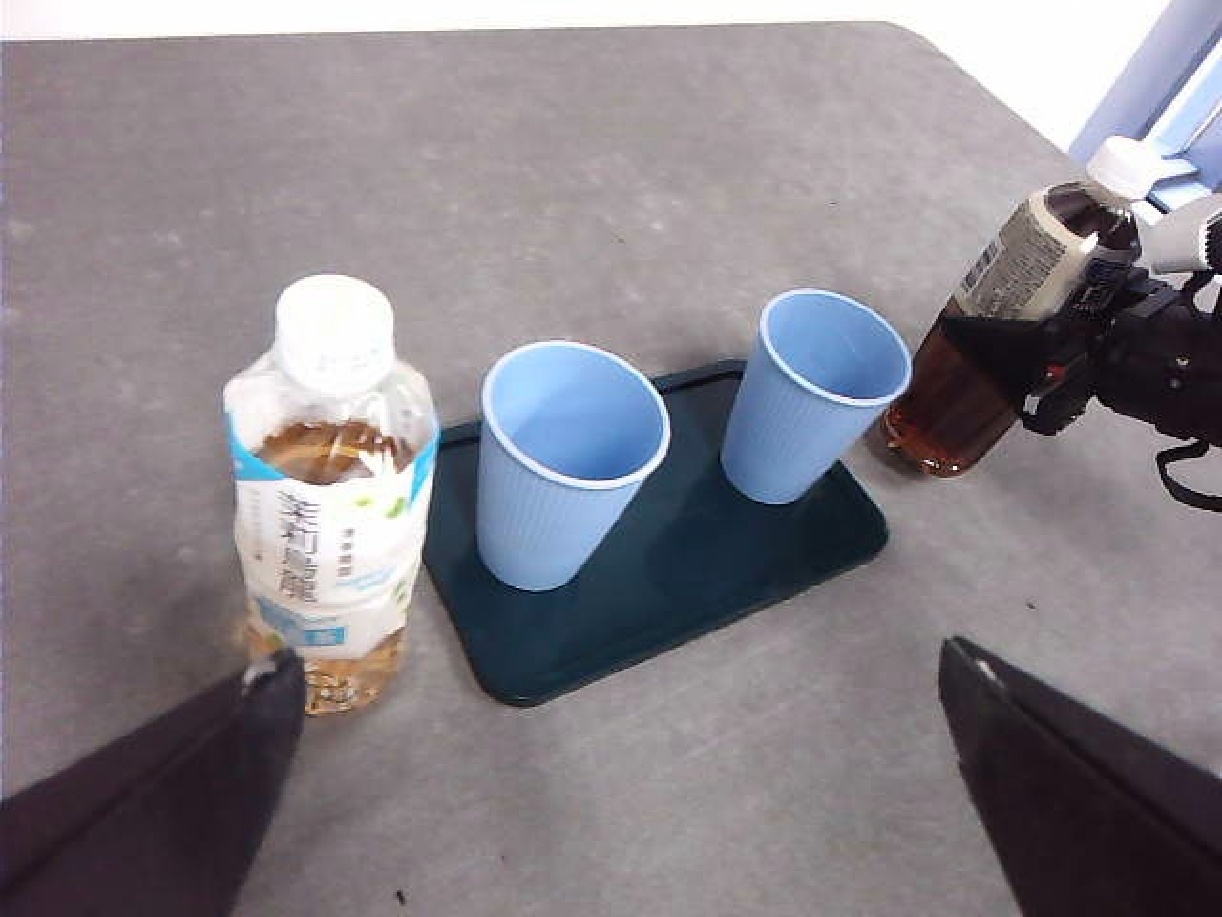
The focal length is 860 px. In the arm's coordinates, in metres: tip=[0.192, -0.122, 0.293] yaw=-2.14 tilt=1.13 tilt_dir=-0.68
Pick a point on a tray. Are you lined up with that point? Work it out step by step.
Tray: at (694, 558)
Where the gripper would land if lowered vertically: below the picture
Offset right in the picture ≈ 0.100 m
Offset up in the picture ≈ 0.230 m
Picture right, in the arm's axes = (cos(yaw), sin(yaw)) = (cos(-2.14), sin(-2.14)) = (-0.539, -0.842)
Picture up, in the arm's axes = (-sin(yaw), cos(yaw)) = (0.842, -0.539)
Move = offset right × picture right + offset up × picture up = 0.100 × (-0.539, -0.842) + 0.230 × (0.842, -0.539) = (0.140, -0.208) m
New position = tip + move = (0.192, -0.122) + (0.140, -0.208) = (0.332, -0.330) m
Length of the move = √(0.140² + (-0.208)²) = 0.251 m
Lined up (within 0.02 m)? 0.251 ≥ 0.02, so no
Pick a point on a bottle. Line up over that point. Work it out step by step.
Bottle: at (333, 421)
Where the gripper would land if lowered vertically: below the picture
Offset right in the picture ≈ -0.068 m
Offset up in the picture ≈ 0.120 m
Picture right, in the arm's axes = (cos(yaw), sin(yaw)) = (cos(-2.14), sin(-2.14)) = (-0.539, -0.842)
Picture up, in the arm's axes = (-sin(yaw), cos(yaw)) = (0.842, -0.539)
Move = offset right × picture right + offset up × picture up = -0.068 × (-0.539, -0.842) + 0.120 × (0.842, -0.539) = (0.138, -0.007) m
New position = tip + move = (0.192, -0.122) + (0.138, -0.007) = (0.330, -0.129) m
Length of the move = √(0.138² + (-0.007)²) = 0.138 m
Lined up before the move (within 0.02 m)? 0.138 ≥ 0.02, so no
